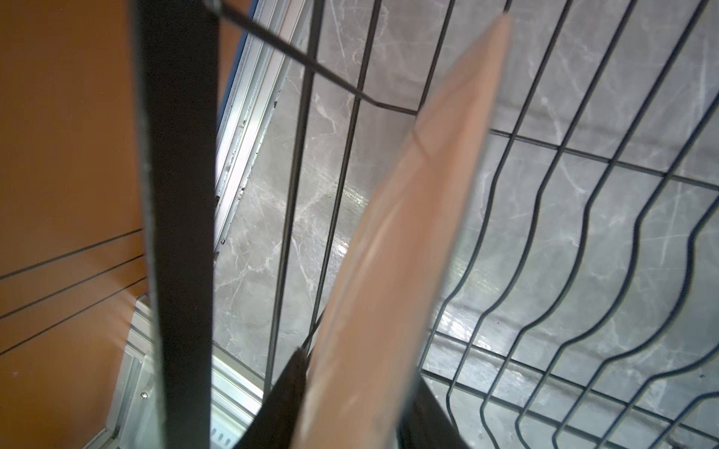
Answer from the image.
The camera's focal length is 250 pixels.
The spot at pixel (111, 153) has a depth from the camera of 0.177 m.
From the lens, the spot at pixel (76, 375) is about 0.271 m away.
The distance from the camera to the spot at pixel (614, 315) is 0.173 m.
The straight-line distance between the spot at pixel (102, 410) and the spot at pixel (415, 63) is 0.561 m.
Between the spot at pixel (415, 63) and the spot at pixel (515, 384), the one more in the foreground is the spot at pixel (415, 63).
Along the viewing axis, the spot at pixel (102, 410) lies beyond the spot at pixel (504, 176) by 0.193 m.
